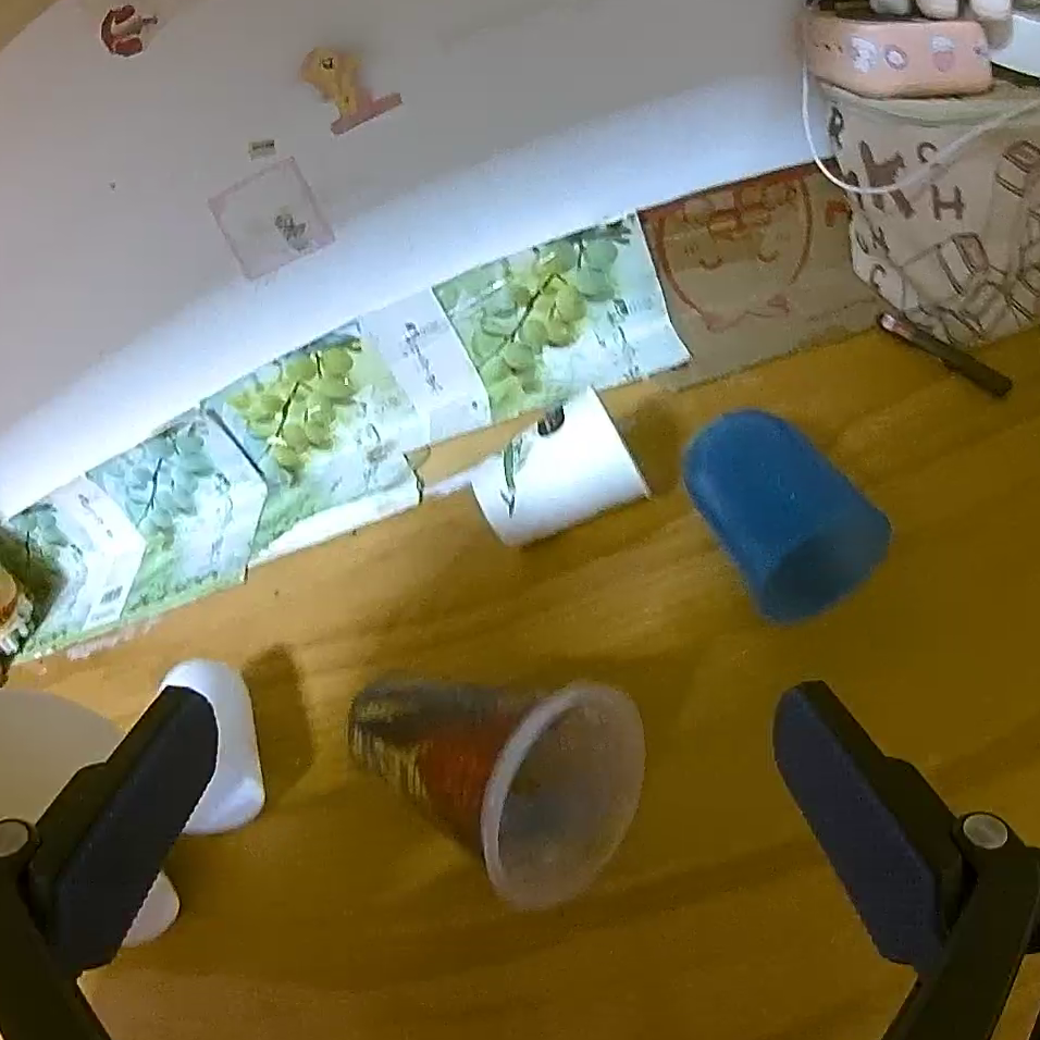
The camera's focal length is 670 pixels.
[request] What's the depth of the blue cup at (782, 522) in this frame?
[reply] Estimated at 26.7 centimetres.
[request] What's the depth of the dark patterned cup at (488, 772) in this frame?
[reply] Estimated at 21.1 centimetres.
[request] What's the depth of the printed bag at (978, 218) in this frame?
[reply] Estimated at 29.7 centimetres.
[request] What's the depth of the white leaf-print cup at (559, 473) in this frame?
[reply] Estimated at 34.3 centimetres.
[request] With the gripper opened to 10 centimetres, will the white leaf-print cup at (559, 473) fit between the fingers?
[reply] Yep.
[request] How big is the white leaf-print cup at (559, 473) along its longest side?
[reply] I'd say 8.5 centimetres.
